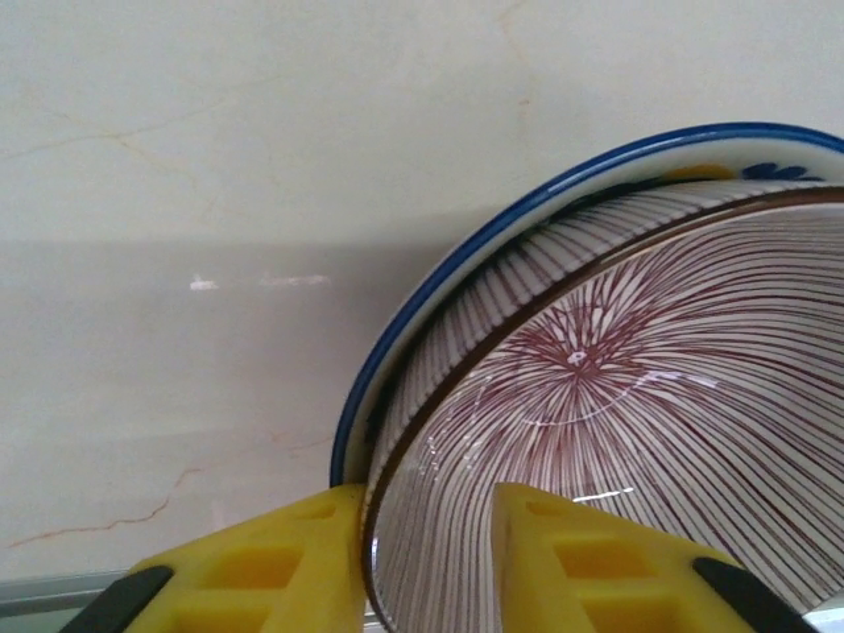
Moving sideways at a steady speed, the blue-rimmed bowl at pixel 699,166 would exit the picture quickest by heading which way, right or left?
Answer: Right
A puck slides from the striped bowl at pixel 634,396 horizontally toward the right border of the image. Will it go over the image's central vertical line?
Answer: No
With 12 o'clock as straight ahead, which is closer to the direction of the striped bowl at pixel 634,396 for a viewer at the camera looking where it looks: 9 o'clock or 3 o'clock?
Answer: 3 o'clock
